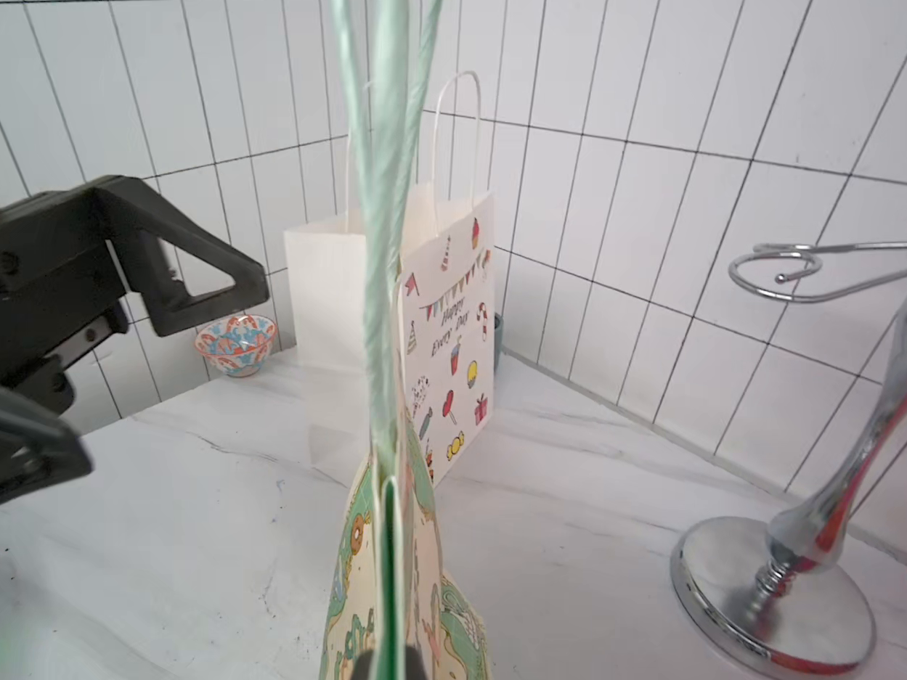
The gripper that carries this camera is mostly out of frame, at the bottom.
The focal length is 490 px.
To be level with the white bag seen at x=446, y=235, the gripper must still advance 316 mm.
I need to move sideways to line up with the white bag, and the move is 42 mm to the right.
In the end effector frame, the vertical misalignment between the approach axis and the white bag is 28 mm up.
